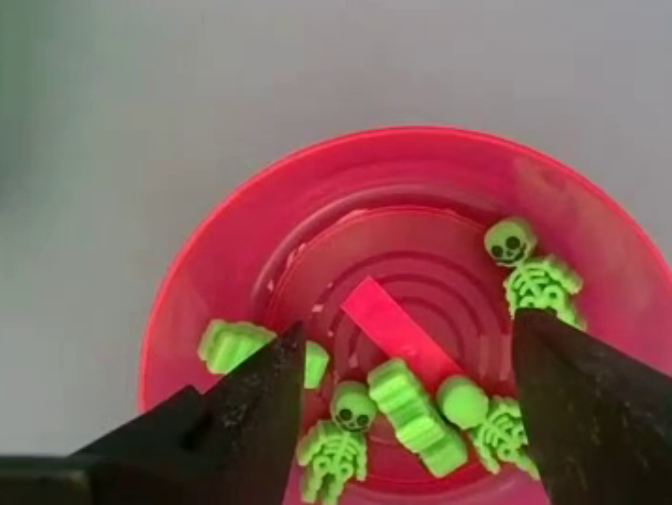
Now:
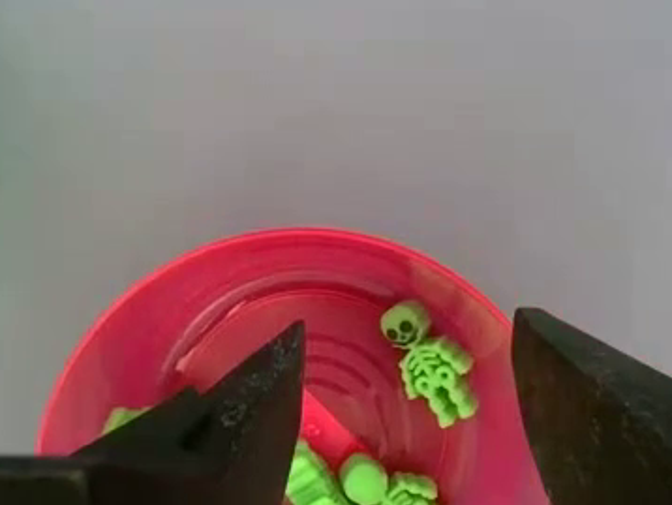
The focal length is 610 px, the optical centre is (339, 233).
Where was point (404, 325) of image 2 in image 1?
[511, 241]
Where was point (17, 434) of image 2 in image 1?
[113, 347]
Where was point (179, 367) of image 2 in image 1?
[270, 285]
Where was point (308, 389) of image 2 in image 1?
[403, 309]
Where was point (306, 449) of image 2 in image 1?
[404, 369]
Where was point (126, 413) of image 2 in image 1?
[223, 325]
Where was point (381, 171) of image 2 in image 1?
[485, 80]
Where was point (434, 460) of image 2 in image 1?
hidden
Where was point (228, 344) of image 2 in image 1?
[321, 261]
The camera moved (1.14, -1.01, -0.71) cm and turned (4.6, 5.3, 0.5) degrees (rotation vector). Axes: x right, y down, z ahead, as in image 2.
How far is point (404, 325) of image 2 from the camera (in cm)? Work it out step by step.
In image 1: (511, 241)
Lens distortion: small
Without the rotation = (511, 241) rotated by (-4.6, -5.3, -0.5) degrees = (452, 288)
Disparity in x = 452 - 404 = 48 px
Pixels from centre = 452 - 339 = 113 px
Depth = (focal length * move right - pixels from centre * move ahead) / disparity = (610 * 1.14 - 113 * (-0.71)) / 48 = (695.4 - (-80.23)) / 48 = 775.63 / 48 = 16.2 cm
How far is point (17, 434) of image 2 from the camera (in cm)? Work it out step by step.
In image 1: (113, 347)
Lens distortion: small
Without the rotation = (113, 347) rotated by (-4.6, -5.3, -0.5) degrees = (43, 407)
Disparity in y = 407 - 434 = -27 px
Pixels from centre = 407 - 233 = 174 px
Depth = (focal length * move down - pixels from centre * move ahead) / disparity = (610 * (-1.01) - 174 * (-0.71)) / (-27) = (-616.1 - (-123.54)) / (-27) = -492.56 / (-27) = 18.2 cm
